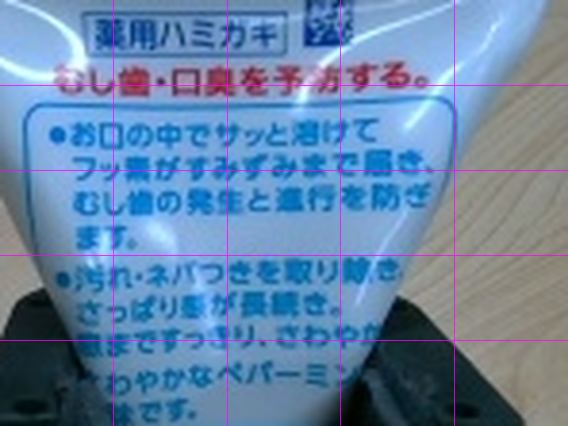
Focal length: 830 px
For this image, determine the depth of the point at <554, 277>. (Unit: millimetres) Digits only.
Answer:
274
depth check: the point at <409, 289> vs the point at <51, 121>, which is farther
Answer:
point at <409, 289>
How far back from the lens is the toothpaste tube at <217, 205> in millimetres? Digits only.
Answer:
82
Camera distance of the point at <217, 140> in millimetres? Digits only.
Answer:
81
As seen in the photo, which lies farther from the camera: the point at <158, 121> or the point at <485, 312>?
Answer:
point at <485, 312>
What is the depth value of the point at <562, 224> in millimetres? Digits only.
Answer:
291
